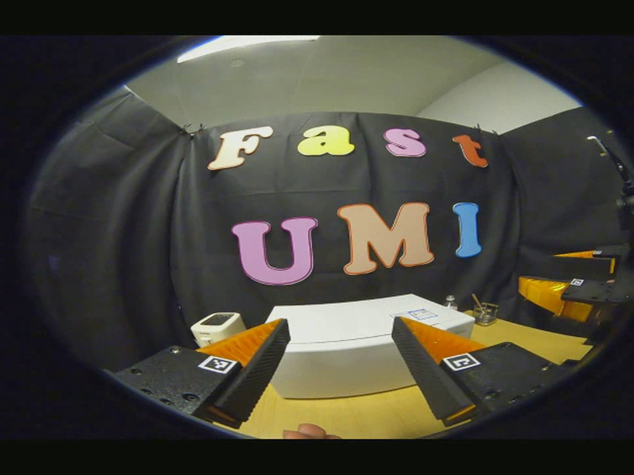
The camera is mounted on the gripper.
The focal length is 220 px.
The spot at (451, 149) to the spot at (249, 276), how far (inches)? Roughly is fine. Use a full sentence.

A string stretched from the spot at (451, 149) to the spot at (249, 276) would measure 34 inches.

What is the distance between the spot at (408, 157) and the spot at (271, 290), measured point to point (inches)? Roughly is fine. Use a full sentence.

Measured point to point, the spot at (408, 157) and the spot at (271, 290) are 26 inches apart.

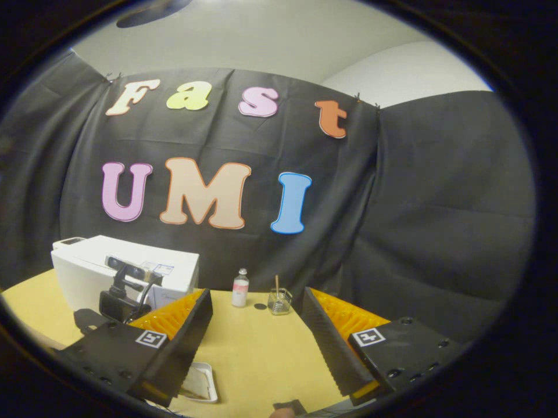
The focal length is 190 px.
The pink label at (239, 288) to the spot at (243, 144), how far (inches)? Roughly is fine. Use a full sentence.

A string stretched from the pink label at (239, 288) to the spot at (243, 144) would measure 28 inches.

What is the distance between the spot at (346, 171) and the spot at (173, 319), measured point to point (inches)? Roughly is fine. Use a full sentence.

Measured point to point, the spot at (346, 171) and the spot at (173, 319) are 38 inches apart.

